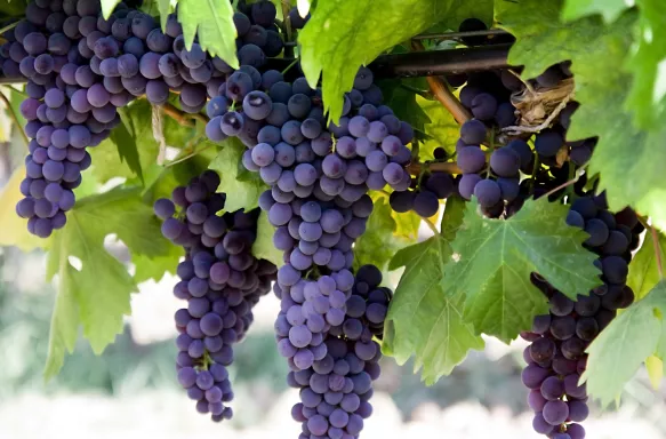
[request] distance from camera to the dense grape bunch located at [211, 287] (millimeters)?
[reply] 1028 mm
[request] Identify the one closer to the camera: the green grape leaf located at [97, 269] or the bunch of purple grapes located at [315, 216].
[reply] the bunch of purple grapes
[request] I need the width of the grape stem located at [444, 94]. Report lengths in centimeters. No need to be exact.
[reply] 1 cm
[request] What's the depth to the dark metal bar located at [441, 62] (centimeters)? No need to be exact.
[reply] 87 cm
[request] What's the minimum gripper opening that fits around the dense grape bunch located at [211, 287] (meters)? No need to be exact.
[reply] 0.07 m
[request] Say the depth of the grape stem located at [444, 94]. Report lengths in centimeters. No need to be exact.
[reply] 91 cm
